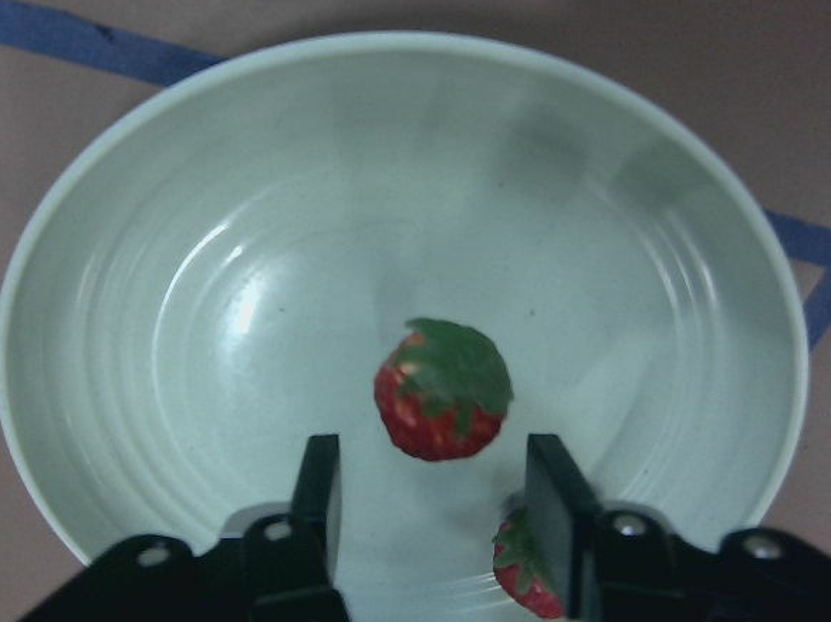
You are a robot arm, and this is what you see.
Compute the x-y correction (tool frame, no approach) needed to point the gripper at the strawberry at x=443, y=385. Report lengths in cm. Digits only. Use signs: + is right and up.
[0.2, 1.8]

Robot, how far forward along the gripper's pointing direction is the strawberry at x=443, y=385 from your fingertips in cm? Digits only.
1.1

